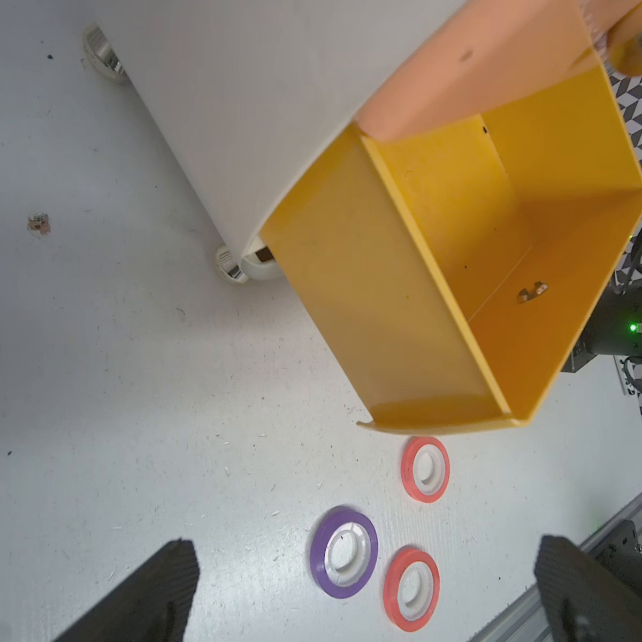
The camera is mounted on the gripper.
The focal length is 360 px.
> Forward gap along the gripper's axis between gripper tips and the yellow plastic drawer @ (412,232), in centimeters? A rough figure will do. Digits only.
4
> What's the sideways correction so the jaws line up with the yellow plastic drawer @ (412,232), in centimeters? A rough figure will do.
2 right
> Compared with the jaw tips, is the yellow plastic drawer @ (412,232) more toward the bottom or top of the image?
top
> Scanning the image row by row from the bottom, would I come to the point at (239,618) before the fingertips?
yes
